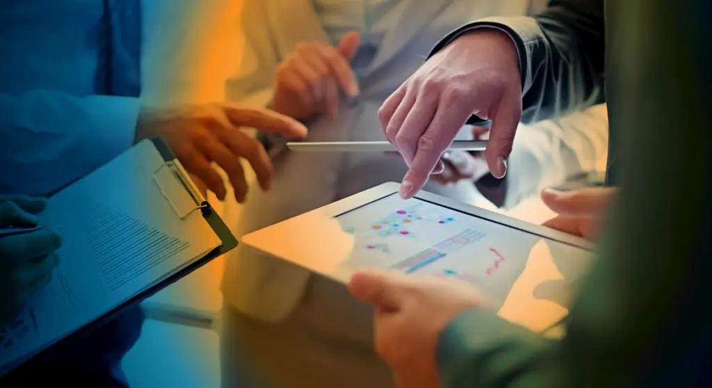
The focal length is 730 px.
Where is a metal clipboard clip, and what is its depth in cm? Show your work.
Position in the image: (179, 189)
Opposite edges: (161, 165), (195, 211)
Size in the image = sqrt((195 - 161)**2 + (211 - 165)**2) = 57 px
Actual size ~ 4.7 cm
Distance from the camera = focal length * actual size / size in the image = 730 * 4.7 / 57 = 60.2 cm
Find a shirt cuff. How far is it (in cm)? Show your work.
Position in the image: (494, 26)
Opposite edges: (445, 35), (525, 46)
Size in the image = sqrt((525 - 445)**2 + (46 - 35)**2) = 81 px
Actual size ~ 6.6 cm
Distance from the camera = focal length * actual size / size in the image = 730 * 6.6 / 81 = 59.5 cm
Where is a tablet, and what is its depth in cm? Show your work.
Position in the image: (426, 242)
Opposite edges: (244, 236), (592, 256)
Size in the image = sqrt((592 - 244)**2 + (256 - 236)**2) = 349 px
Actual size ~ 27.5 cm
Distance from the camera = focal length * actual size / size in the image = 730 * 27.5 / 349 = 57.5 cm
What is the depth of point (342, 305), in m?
0.553
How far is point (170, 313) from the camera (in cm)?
60.8
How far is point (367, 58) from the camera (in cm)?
62.1
